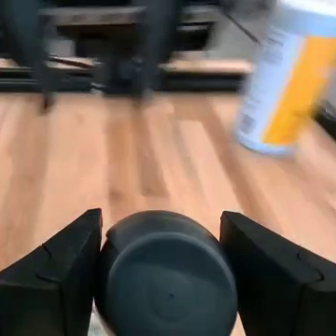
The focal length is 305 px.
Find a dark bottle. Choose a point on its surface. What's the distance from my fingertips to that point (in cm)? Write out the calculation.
Where the fingertips would meet: at (160, 221), depth ≈ 10.9 cm
Dark bottle: at (165, 266), depth ≈ 7.4 cm
Ahead = object depth - fingertip depth = 7.4 - 10.9 = -3.5 cm
Right of the fingertips ≈ -0.2 cm
Down from the fingertips ≈ 0.5 cm
Straight-line distance = √(ahead² + right² + down²) = √((-3.5)² + (-0.2)² + 0.5²) = 3.5 cm
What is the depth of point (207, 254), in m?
0.075
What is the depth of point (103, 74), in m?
0.620
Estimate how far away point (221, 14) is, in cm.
20.9
